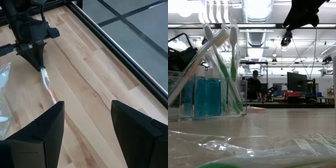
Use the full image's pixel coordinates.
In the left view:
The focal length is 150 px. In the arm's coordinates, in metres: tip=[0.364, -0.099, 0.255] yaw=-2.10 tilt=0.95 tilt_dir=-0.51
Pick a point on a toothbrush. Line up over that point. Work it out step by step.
Toothbrush: pixel (48, 88)
Where the gripper would land: (85, 160)
Offset right in the image ~ -0.096 m
Offset up in the image ~ 0.178 m
Image right, in the arm's axes = (cos(yaw), sin(yaw)) = (cos(-2.10), sin(-2.10)) = (-0.505, -0.863)
Image up, in the arm's axes = (-sin(yaw), cos(yaw)) = (0.863, -0.505)
Move = offset right * image right + offset up * image up = -0.096 * (-0.505, -0.863) + 0.178 * (0.863, -0.505) = (0.202, -0.007) m
Target = tip + move = (0.364, -0.099) + (0.202, -0.007) = (0.566, -0.106) m
Length of the move = sqrt(0.202**2 + (-0.007)**2) = 0.202 m
Lined up to begin with (within 0.02 m)? 0.202 >= 0.02, so no
